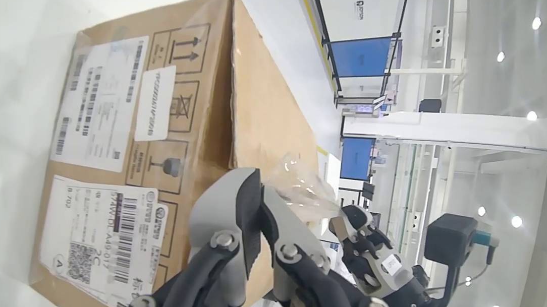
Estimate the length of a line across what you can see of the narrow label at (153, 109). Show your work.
True span ≈ 5.0 cm
Edges: (149, 140), (159, 68)
Apparent span = sqrt((159 - 149)^2 + (140 - 68)^2) = 73 px
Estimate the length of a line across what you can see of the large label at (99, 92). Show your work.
True span ≈ 10.2 cm
Edges: (85, 167), (110, 42)
Apparent span = sqrt((110 - 85)^2 + (167 - 42)^2) = 127 px
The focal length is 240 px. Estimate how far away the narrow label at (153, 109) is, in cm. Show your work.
Distance = focal length * true span / apparent span = 240 * 5.0 / 73 = 16.4 cm
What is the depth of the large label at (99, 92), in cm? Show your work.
Distance = focal length * true span / apparent span = 240 * 10.2 / 127 = 19.3 cm
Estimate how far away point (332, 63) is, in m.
4.406
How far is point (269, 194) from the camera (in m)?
0.125
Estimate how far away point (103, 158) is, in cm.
17.3
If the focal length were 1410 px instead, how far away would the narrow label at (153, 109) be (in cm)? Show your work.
Distance = focal length * true span / apparent span = 1410 * 5.0 / 73 = 96.6 cm
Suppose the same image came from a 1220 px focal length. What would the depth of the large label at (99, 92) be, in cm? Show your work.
Distance = focal length * true span / apparent span = 1220 * 10.2 / 127 = 98.0 cm
